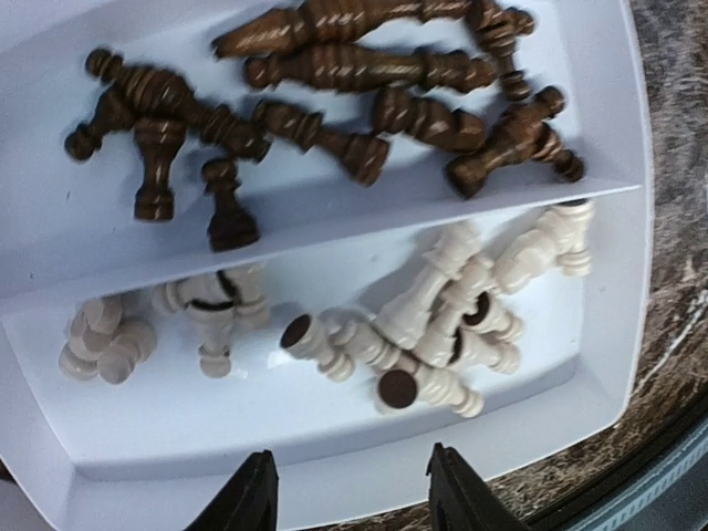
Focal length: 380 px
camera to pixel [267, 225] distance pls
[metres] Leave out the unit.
0.123
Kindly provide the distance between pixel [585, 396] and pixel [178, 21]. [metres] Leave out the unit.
0.228
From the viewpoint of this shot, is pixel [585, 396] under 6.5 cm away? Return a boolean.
False
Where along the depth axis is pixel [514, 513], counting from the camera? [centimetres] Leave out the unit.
19.2
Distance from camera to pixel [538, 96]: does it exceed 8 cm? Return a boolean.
True
